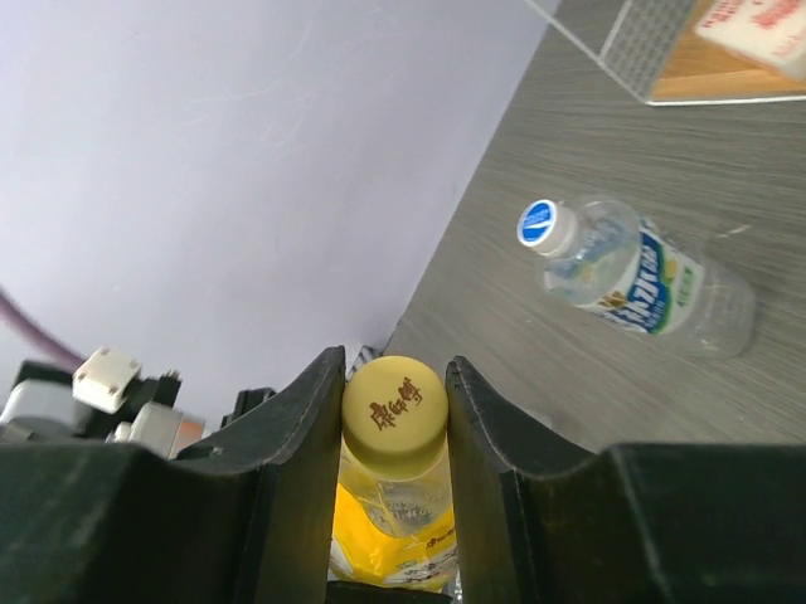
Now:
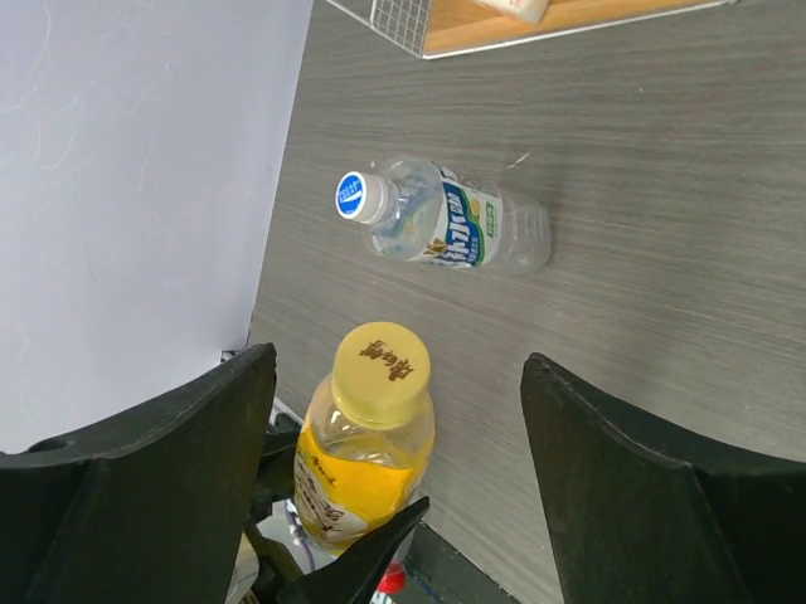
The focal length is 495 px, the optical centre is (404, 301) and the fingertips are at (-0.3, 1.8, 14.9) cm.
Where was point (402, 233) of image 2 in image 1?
[578, 277]
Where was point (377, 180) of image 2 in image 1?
[569, 214]
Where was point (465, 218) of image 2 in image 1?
[656, 277]
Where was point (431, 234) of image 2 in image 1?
[611, 285]
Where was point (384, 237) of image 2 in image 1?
[558, 276]
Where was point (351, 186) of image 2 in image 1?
[540, 214]
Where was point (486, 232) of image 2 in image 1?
[676, 299]
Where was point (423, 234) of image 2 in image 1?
[602, 284]
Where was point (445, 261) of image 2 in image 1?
[618, 318]
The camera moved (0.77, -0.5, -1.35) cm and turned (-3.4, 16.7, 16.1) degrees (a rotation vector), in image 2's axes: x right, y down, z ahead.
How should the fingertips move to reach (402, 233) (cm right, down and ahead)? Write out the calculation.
In image 1: (578, 277)
Lens distortion: small, but there's too little parallax to triangulate reliably
Depth ≈ 32.2 cm
Right of the camera = (x − centre x) × depth / focal length = (402 − 404) × 32.2 / 495 = -0.1 cm
Down from the camera = (y − centre y) × depth / focal length = (233 − 301) × 32.2 / 495 = -4.4 cm
Offset = (right, down, depth) − fingertips = (-0.1, -4.4, 32.2) − (-0.3, 1.8, 14.9) = (0.2, -6.2, 17.3) cm
Between the fingers? no
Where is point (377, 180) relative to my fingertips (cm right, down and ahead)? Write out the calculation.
In image 1: (569, 214)
Lens distortion: small, but there's too little parallax to triangulate reliably
Depth ≈ 30.1 cm
Right of the camera = (x − centre x) × depth / focal length = (377 − 404) × 30.1 / 495 = -1.6 cm
Down from the camera = (y − centre y) × depth / focal length = (180 − 301) × 30.1 / 495 = -7.4 cm
Offset = (right, down, depth) − fingertips = (-1.6, -7.4, 30.1) − (-0.3, 1.8, 14.9) = (-1.3, -9.2, 15.2) cm
Between the fingers? no
